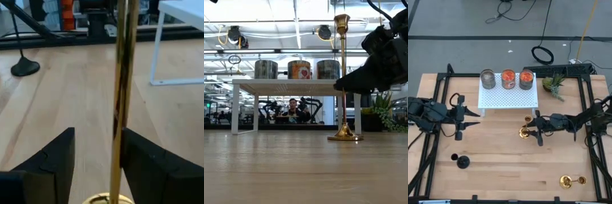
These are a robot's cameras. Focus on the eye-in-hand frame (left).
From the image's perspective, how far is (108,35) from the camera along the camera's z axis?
54.9 cm

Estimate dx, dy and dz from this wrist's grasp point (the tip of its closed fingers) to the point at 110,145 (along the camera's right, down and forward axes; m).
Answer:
(0.013, 0.036, 0.122)

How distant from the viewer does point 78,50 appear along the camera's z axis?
0.51 m

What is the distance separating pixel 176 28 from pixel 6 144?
0.58 metres

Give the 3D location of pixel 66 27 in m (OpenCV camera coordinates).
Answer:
(-0.494, -1.011, 2.438)

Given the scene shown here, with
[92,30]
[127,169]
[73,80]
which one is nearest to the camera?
[127,169]

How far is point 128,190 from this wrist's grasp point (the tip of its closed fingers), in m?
0.10

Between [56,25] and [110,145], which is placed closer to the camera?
[110,145]

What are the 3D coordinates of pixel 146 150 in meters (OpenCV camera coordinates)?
(0.018, 0.019, 0.076)

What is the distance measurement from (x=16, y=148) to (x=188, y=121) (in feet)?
0.78

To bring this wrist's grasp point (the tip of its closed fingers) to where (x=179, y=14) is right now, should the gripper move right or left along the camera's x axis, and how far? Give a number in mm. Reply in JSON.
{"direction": "right", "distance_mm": 95}

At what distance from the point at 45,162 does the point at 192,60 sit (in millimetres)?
457

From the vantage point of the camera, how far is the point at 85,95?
0.32 metres

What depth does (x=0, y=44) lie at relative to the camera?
52.9 centimetres

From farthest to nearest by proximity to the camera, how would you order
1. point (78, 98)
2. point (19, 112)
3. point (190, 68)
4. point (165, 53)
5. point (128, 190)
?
point (165, 53) → point (190, 68) → point (78, 98) → point (19, 112) → point (128, 190)

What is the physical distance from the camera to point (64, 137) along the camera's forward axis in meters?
0.09

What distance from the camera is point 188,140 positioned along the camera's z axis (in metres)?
0.24

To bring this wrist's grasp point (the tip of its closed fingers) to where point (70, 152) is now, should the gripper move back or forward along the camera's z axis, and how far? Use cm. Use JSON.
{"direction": "back", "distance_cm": 2.7}

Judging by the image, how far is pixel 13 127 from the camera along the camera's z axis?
0.26 meters

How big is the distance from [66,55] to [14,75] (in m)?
0.15

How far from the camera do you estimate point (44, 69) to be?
0.41 m

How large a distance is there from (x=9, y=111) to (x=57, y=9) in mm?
2390

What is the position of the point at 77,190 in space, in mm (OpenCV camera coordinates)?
(-25, 89, 181)

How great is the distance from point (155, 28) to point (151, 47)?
12.3 centimetres

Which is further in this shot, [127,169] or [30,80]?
[30,80]

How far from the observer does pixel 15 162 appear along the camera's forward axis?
205 millimetres
